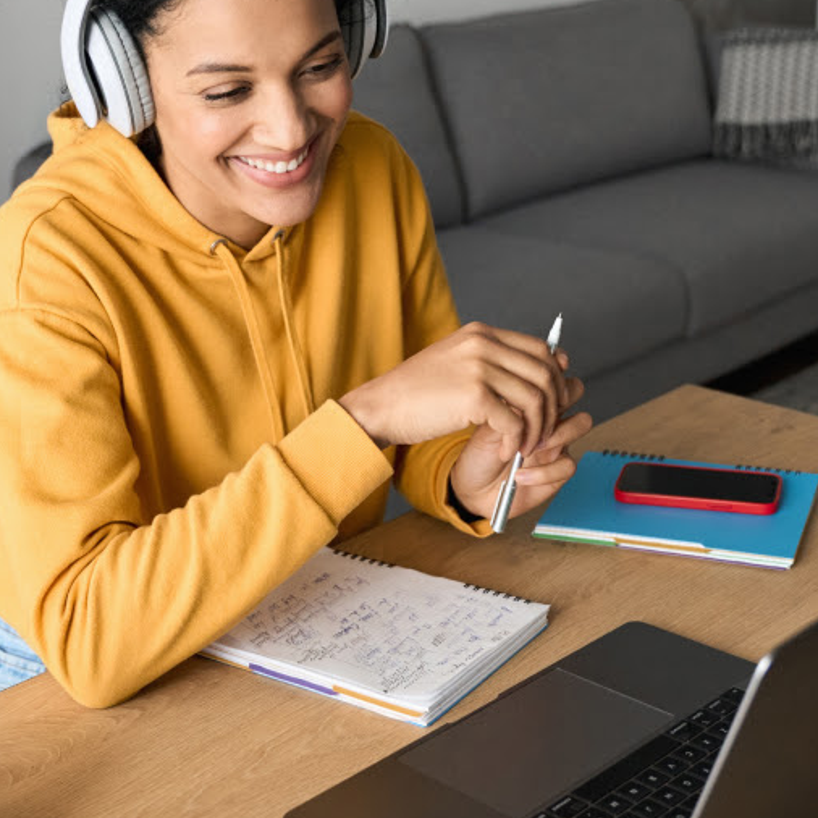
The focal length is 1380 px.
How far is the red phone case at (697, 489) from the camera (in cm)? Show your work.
Opposite edges: (615, 480), (781, 495)
Physical span ≈ 14.2 cm
Span in the image = √((781 − 615)² + (495 − 480)²) = 167 px
Depth = focal length × physical span ÷ span in the image = 1380 × 14.2 ÷ 167 = 117.3 cm
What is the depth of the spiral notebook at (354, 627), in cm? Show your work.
Opposite edges: (204, 653), (548, 607)
Physical span ≈ 24.7 cm
Span in the image = √((548 − 204)² + (653 − 607)²) = 347 px
Depth = focal length × physical span ÷ span in the image = 1380 × 24.7 ÷ 347 = 98.2 cm
